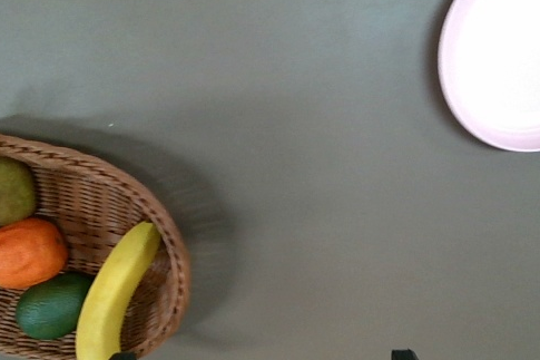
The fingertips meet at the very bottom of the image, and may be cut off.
Prompt: Do I correct left or right to get aligned with the brown woven basket near [91, 198]?
Response: Left

Prompt: What is the remaining forward travel for the fingers to reach the brown woven basket near [91, 198] in cm?
Response: 30.9 cm

Prompt: Is the banana near [128, 261] less than 20 cm away from the gripper tips or not?
Response: Nope

